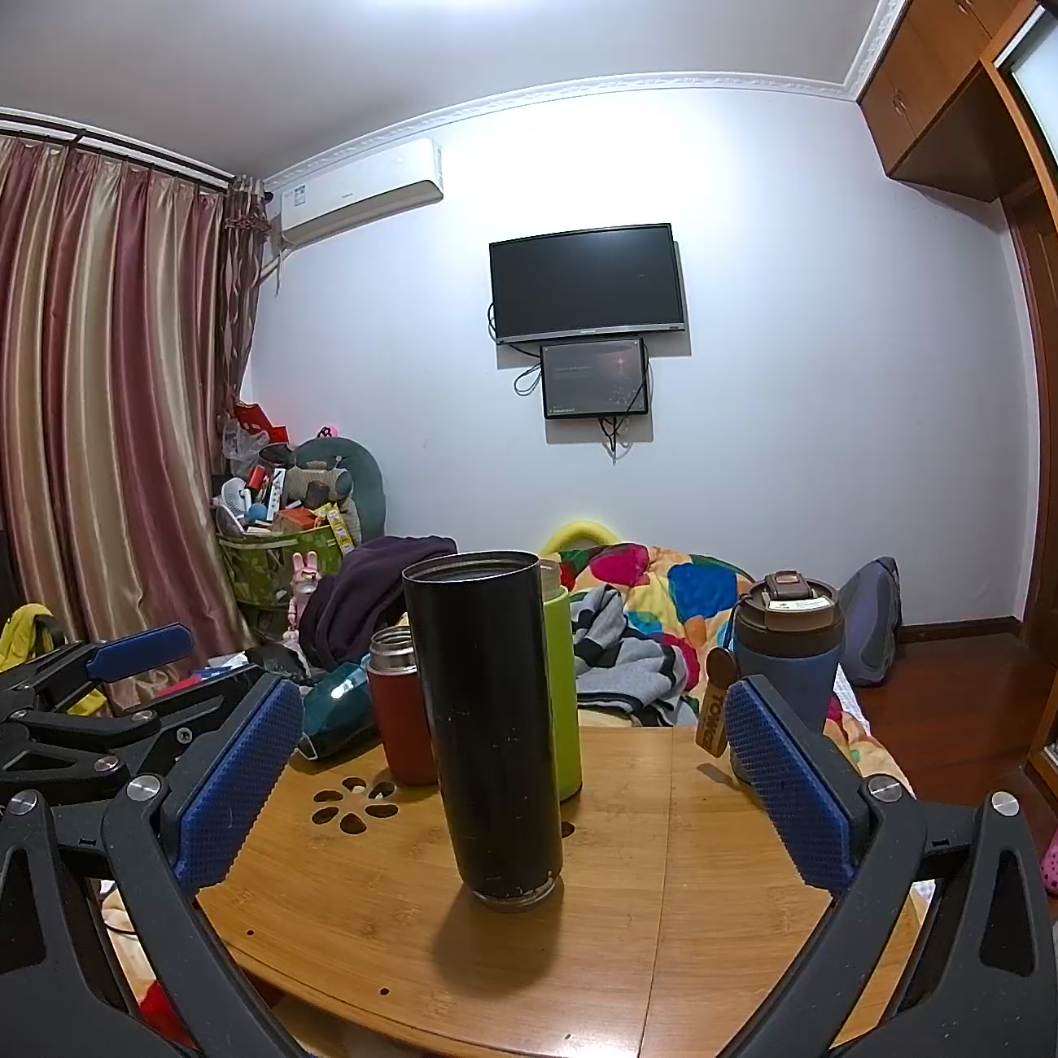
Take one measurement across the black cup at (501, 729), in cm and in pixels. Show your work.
True size ≈ 5.7 cm
Edge pixels: (430, 735), (552, 725)
Size in the image = √((552 − 430)² + (735 − 725)²) = 122 px
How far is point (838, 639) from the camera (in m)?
0.282
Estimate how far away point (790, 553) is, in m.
1.777
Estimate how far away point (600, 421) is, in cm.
190.1
